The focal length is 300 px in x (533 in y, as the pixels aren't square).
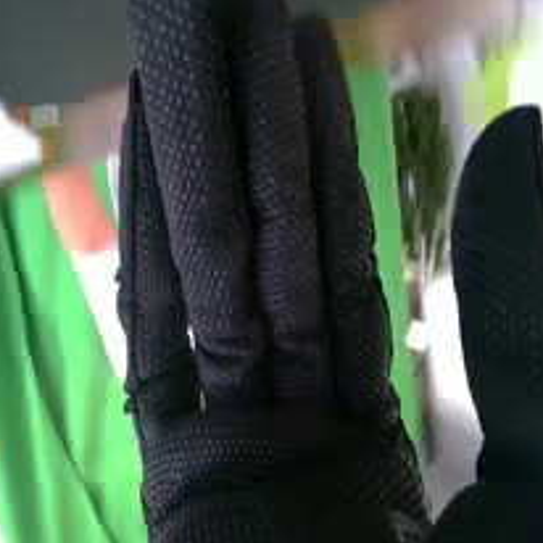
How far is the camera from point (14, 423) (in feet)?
3.97

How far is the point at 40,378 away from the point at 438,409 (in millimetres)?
2646

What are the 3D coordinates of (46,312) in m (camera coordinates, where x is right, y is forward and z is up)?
(-0.936, 1.245, -0.095)

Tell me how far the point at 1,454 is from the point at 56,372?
0.25m

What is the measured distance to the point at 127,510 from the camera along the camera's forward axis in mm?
1326

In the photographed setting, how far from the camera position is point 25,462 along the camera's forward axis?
4.004 ft

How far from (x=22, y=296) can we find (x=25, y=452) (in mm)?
356

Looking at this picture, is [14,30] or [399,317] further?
[399,317]

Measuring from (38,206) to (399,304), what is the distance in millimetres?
1613

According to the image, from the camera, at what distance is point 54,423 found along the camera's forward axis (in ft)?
4.09

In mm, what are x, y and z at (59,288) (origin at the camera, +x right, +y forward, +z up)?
(-888, 1254, -40)

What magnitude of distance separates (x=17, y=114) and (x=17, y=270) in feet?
4.13

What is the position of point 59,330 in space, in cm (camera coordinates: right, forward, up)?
(-88.7, 125.2, -13.9)

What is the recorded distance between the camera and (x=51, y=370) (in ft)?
4.10

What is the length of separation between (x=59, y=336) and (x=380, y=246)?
4.696 feet

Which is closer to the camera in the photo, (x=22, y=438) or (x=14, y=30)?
(x=14, y=30)

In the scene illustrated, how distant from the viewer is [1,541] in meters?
1.19

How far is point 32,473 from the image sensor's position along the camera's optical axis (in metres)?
1.23

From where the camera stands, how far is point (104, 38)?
241 millimetres

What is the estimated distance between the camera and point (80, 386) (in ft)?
4.16
